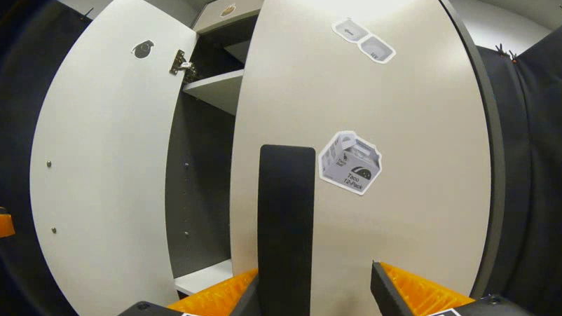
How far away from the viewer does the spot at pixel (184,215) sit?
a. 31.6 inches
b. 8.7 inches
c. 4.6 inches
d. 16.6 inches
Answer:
d
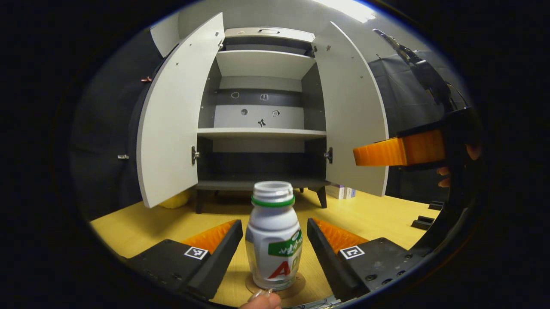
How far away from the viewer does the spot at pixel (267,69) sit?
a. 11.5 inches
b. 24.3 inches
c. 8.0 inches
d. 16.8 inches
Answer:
b
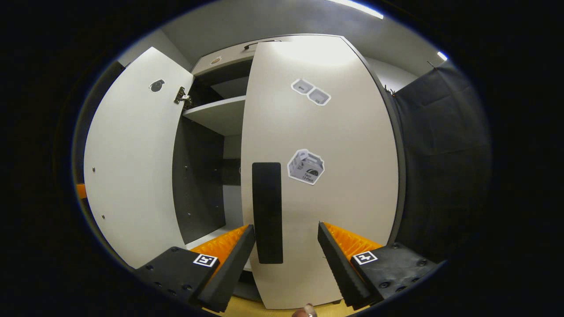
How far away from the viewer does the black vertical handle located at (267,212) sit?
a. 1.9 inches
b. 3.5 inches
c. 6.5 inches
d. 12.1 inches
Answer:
c
